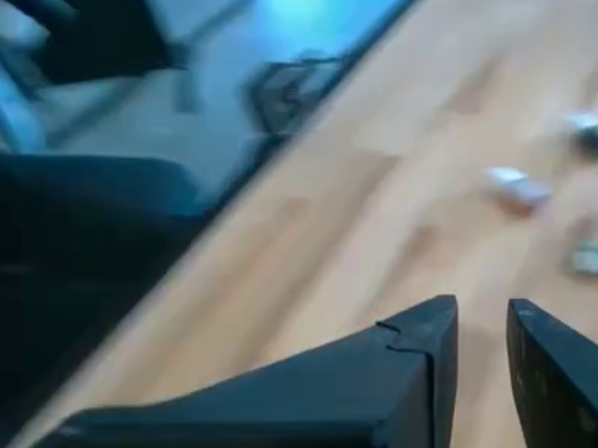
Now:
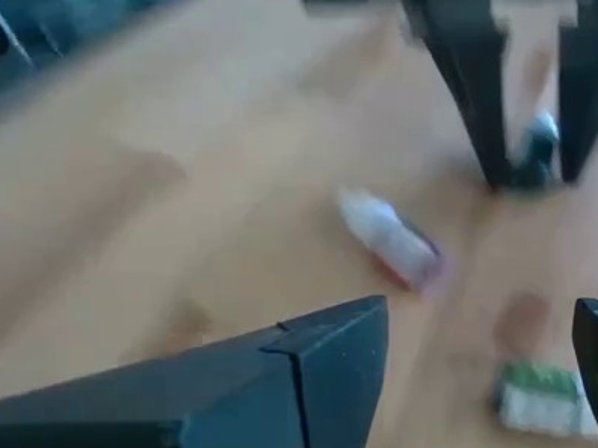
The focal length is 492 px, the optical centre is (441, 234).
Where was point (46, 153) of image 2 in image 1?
[333, 152]
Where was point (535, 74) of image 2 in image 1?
[593, 89]
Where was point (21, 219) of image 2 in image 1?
[335, 185]
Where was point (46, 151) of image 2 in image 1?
[332, 151]
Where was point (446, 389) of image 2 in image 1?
[547, 257]
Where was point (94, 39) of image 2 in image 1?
[333, 86]
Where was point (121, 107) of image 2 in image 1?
[360, 126]
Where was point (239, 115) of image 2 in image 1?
[422, 126]
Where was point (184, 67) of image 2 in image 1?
[385, 99]
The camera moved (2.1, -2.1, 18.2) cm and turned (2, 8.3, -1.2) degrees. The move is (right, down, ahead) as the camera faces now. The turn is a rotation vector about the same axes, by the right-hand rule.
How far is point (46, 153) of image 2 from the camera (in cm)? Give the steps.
Same point in image 1: (333, 152)
Lens distortion: too large to triangulate
Depth ≈ 20.0 cm
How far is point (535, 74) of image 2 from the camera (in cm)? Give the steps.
Same point in image 1: (593, 89)
Lens distortion: small
Without the rotation = (593, 89) rotated by (-2, -8.3, 1.2) degrees = (519, 114)
Shift in y = 114 - 74 = 40 px
Pixels from centre = 114 - 234 = -120 px
Depth = (focal length · move down - pixels from centre · move ahead) / shift = (492 · (-2.1) - (-120) · 18.2) / 40 = (-1033.2 - (-2184)) / 40 = 1150.8 / 40 = 28.8 cm
